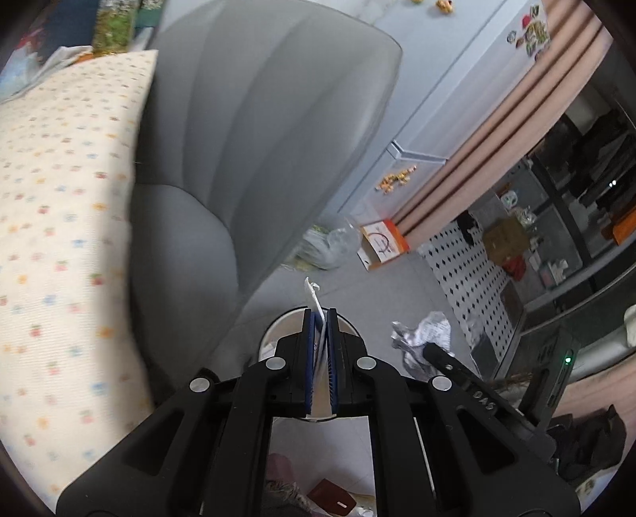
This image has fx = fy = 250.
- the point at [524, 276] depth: 77 inches
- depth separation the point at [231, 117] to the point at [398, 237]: 36 inches
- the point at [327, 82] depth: 11 inches
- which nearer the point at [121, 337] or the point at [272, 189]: the point at [121, 337]
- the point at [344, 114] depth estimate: 10 inches
